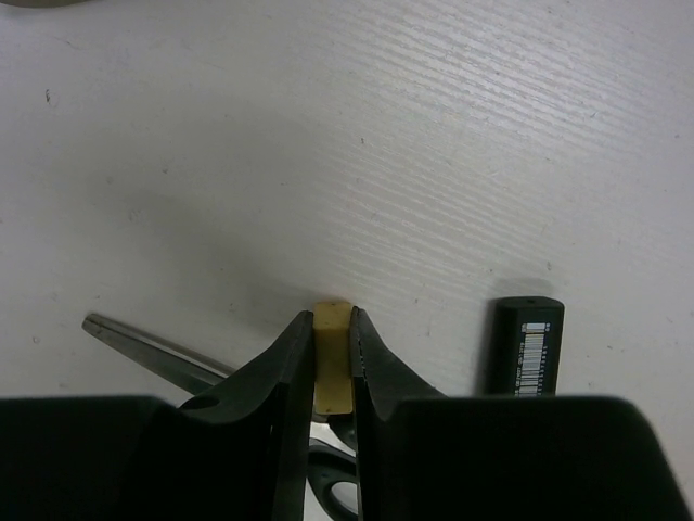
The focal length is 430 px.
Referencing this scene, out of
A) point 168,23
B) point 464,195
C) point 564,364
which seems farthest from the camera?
point 564,364

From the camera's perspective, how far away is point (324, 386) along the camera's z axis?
0.450 feet

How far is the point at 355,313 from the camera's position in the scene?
139 mm

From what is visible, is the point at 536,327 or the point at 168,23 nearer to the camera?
the point at 168,23

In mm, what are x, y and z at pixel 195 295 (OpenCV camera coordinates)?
(-54, 11, 150)

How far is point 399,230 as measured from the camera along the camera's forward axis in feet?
0.480

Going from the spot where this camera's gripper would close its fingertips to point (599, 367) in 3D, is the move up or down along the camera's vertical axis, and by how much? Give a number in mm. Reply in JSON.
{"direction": "down", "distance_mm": 22}

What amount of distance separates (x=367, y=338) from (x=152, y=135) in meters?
0.091

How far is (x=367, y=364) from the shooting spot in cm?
9.4

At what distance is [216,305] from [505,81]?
0.121 meters

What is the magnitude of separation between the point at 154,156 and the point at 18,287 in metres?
0.068

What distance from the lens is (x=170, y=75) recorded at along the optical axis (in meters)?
0.127

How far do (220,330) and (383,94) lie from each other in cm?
9.8

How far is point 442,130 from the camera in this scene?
0.136 metres

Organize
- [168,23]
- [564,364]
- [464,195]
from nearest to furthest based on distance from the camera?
1. [168,23]
2. [464,195]
3. [564,364]

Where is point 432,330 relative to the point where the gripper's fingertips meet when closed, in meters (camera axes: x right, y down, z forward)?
(0.036, 0.006, 0.010)

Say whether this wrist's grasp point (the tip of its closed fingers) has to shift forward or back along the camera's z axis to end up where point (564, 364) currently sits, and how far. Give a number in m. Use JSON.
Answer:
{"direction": "forward", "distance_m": 0.019}

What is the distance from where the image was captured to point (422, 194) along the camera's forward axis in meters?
0.143

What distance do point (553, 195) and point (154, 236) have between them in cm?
13.5

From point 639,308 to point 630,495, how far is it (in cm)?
16.1

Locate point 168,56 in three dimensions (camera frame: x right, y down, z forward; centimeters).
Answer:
(-5.3, -6.1, 12.5)

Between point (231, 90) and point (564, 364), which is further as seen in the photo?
point (564, 364)

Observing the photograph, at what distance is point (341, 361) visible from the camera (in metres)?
0.135

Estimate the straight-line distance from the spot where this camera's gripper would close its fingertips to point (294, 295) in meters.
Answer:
0.016

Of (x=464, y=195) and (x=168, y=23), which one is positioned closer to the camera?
(x=168, y=23)

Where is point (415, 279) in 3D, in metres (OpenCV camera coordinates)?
(0.024, 0.006, 0.153)

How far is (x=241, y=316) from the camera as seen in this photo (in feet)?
0.504
